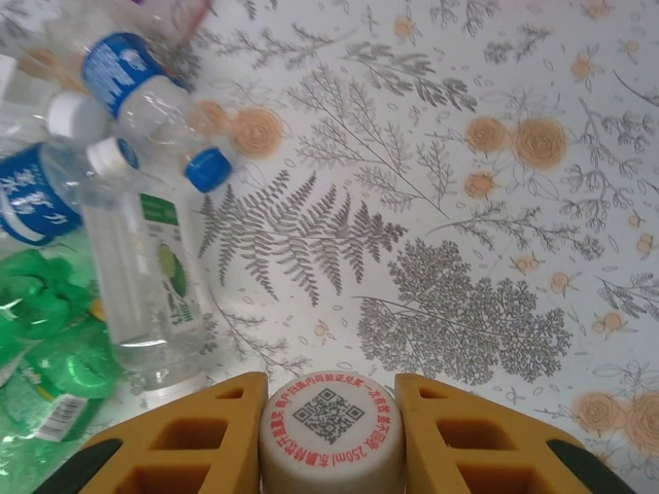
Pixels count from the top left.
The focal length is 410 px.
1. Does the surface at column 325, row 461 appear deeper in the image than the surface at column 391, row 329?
Nope
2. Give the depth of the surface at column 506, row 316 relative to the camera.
I'd estimate 30.0 cm.
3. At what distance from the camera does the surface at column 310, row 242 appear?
Its depth is about 30.9 cm.
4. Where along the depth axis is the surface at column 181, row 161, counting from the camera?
It's about 29.3 cm away.
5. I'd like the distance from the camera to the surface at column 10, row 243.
I'd say 27.3 cm.
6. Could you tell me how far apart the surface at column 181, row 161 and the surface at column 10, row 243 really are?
About 12.6 cm apart.
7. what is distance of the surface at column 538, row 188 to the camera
The surface at column 538, row 188 sits about 30.3 cm away.
